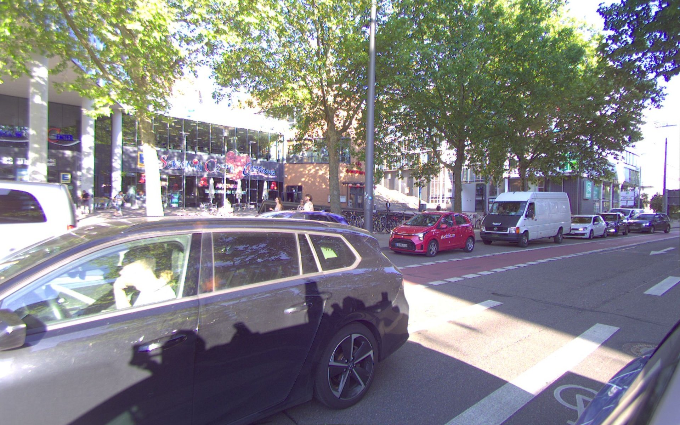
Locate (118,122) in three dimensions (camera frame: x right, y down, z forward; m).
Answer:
(-21.05, -8.04, 34.16)

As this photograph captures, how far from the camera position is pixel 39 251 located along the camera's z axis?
1888mm

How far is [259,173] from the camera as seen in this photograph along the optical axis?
44489 millimetres

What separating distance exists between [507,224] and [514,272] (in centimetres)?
746

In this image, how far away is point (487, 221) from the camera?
53.0 ft

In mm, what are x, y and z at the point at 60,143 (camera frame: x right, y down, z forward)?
(-25315, -5764, 32322)

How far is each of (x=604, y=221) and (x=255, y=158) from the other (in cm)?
3562

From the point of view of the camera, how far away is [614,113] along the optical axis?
2866cm

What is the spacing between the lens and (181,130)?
38691 mm

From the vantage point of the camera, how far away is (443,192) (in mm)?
71746

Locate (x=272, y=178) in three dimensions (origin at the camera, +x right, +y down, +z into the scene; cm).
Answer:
(-811, -376, 4561)

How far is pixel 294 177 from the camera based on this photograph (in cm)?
4585

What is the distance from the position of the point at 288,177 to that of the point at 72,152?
23317 mm

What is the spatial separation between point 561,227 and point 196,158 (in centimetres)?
3547

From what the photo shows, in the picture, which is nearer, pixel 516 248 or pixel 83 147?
pixel 516 248

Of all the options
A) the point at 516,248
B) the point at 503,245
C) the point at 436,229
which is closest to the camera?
the point at 436,229

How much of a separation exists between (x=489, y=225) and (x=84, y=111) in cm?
1601

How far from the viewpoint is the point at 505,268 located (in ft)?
30.4

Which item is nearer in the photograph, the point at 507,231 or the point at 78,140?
the point at 507,231

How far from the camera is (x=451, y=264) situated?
987 centimetres

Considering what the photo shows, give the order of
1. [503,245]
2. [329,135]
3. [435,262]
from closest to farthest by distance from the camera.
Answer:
[435,262], [503,245], [329,135]

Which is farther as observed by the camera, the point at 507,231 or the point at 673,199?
the point at 673,199

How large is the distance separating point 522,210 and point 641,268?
6637 mm
